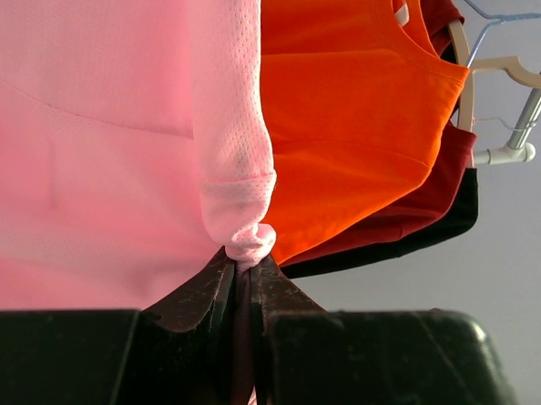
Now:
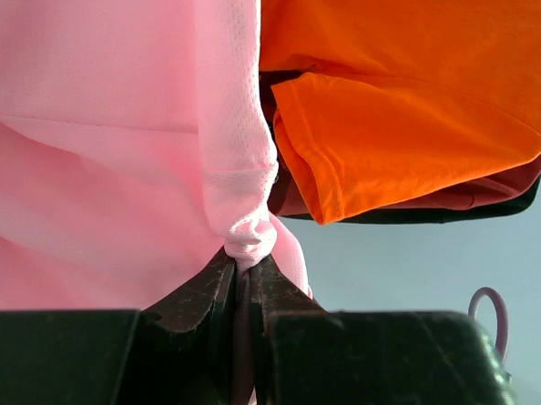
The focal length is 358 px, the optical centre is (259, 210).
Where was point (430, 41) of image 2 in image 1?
[315, 107]
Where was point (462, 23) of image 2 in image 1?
[338, 87]
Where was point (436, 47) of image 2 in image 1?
[321, 111]
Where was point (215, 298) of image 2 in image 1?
on the gripper
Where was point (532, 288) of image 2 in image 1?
[531, 300]
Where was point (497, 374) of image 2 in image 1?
on the gripper
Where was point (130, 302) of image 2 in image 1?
hidden
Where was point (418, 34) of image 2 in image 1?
[304, 104]
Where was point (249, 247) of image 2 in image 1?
moved
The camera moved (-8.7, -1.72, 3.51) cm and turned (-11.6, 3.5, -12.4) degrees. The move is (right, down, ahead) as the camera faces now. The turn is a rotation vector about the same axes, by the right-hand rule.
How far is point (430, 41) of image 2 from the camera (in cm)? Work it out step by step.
Match in image 1: (315, 107)
Lens distortion: small
Corrected for the turn = (315, 107) rotated by (11.6, -3.5, 12.4) degrees = (327, 38)
Parallax in x = 327 - 430 = -103 px
Pixels from centre = 327 - 259 = 68 px
Depth = (focal length · move right - pixels from centre · move ahead) / parallax = (358 · (-8.7) - 68 · 3.51) / (-103) = (-3114.6 - 238.68) / (-103) = -3353.28 / (-103) = 32.6 cm
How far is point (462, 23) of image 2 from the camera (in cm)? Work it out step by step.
Match in image 1: (338, 87)
Lens distortion: small
Corrected for the turn = (338, 87) rotated by (11.6, -3.5, 12.4) degrees = (356, 22)
Parallax in x = 356 - 462 = -106 px
Pixels from centre = 356 - 259 = 97 px
Depth = (focal length · move right - pixels from centre · move ahead) / parallax = (358 · (-8.7) - 97 · 3.51) / (-106) = (-3114.6 - 340.47) / (-106) = -3455.07 / (-106) = 32.6 cm
